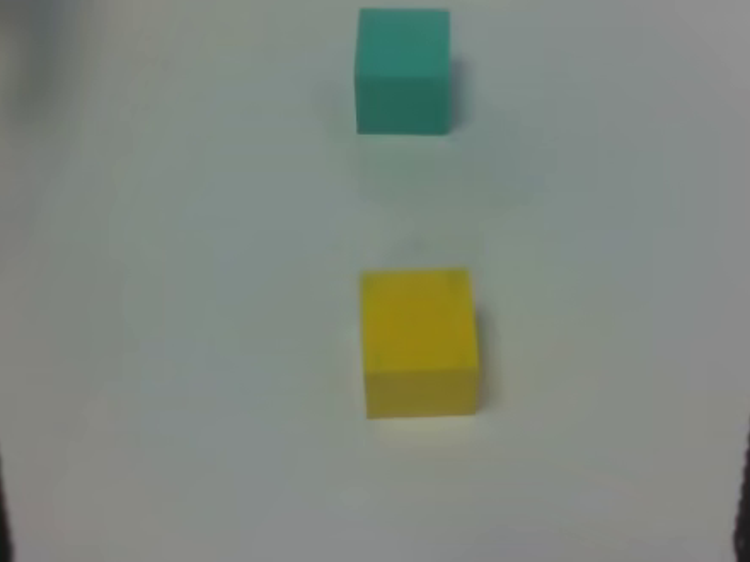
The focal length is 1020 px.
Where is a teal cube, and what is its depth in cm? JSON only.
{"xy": [401, 68], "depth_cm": 43.2}
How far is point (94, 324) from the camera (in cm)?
40.4
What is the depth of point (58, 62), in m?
0.497
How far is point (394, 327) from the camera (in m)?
0.358
